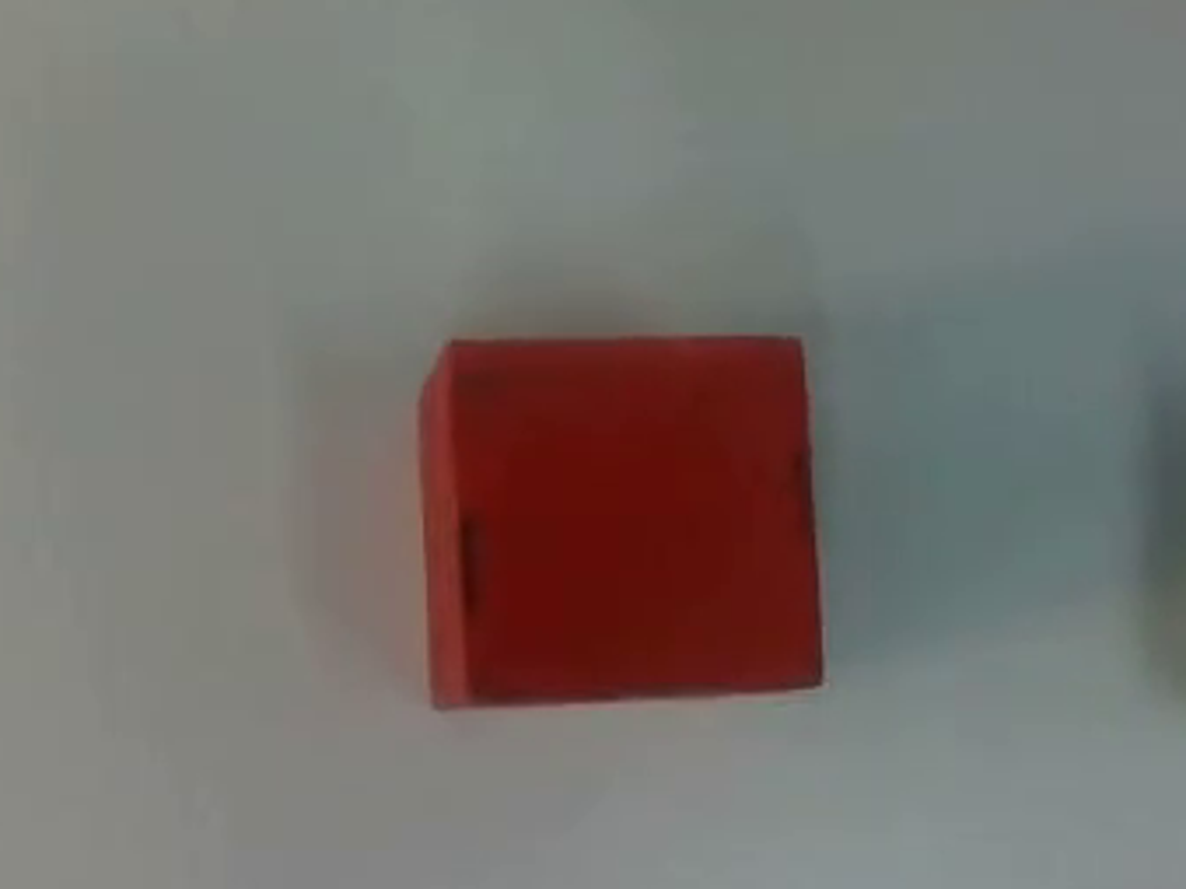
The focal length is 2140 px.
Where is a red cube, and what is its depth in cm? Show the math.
Pixel: (613, 484)
Edges: (611, 340), (628, 694)
Size in pixels = sqrt((628 - 611)^2 + (694 - 340)^2) = 354 px
Real size: about 4.8 cm
Distance from the camera = focal length * real size / size in pixels = 2140 * 4.8 / 354 = 29.0 cm
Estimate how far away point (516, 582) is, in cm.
28.2
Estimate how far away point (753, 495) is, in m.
0.289
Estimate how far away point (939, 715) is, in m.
0.342
